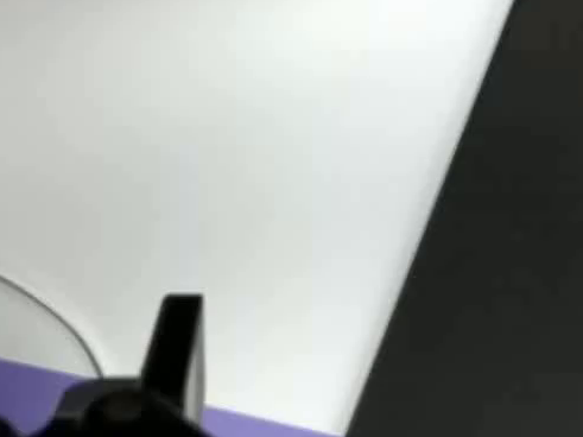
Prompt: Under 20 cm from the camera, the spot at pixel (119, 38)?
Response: No

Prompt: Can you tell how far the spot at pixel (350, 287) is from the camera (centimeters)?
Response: About 61.3 cm

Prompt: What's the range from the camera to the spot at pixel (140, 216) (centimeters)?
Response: About 58.1 cm

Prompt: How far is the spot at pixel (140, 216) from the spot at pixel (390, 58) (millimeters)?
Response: About 193 mm

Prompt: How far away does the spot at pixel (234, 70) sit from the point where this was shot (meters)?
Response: About 0.553 m

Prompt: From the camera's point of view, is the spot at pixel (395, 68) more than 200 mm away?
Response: Yes

